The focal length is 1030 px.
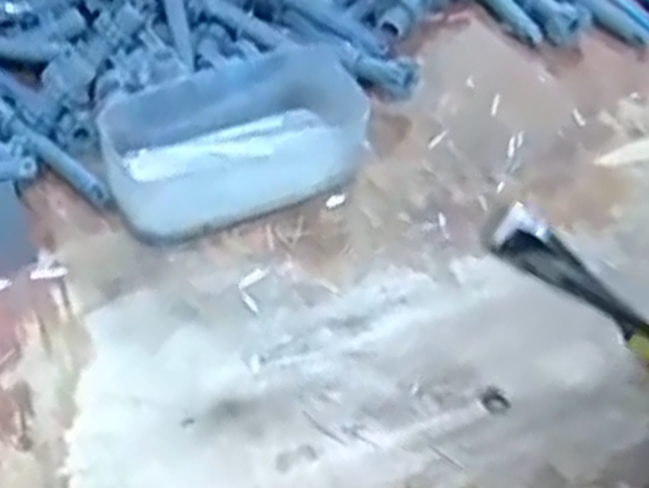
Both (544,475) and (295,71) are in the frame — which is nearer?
(544,475)

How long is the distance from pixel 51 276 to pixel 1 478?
10.5 cm

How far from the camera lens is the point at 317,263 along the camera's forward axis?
46.4 cm

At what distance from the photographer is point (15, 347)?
0.416m

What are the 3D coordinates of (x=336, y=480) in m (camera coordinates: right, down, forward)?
(0.005, 0.090, 0.389)

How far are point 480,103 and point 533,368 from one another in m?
0.170

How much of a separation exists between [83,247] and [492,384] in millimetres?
186

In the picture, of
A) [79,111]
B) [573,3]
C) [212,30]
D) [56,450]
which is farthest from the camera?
[573,3]

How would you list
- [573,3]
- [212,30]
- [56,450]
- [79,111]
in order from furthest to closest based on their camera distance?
[573,3]
[212,30]
[79,111]
[56,450]

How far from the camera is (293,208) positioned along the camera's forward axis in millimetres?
488

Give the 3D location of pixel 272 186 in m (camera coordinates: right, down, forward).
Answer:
(-0.025, -0.027, 0.491)

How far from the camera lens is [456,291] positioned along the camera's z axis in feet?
1.499

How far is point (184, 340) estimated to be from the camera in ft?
1.390

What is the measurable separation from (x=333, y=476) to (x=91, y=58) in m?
0.256

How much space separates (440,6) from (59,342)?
0.297m

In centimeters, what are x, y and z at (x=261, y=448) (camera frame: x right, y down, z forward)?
(-2.4, 7.9, 39.4)

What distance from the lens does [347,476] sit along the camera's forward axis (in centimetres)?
39.1

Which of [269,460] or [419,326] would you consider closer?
[269,460]

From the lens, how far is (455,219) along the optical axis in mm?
486

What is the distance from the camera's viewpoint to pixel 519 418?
415 millimetres

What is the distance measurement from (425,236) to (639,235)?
92 mm

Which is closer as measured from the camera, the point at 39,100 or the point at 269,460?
the point at 269,460

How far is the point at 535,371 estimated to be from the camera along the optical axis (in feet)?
1.418
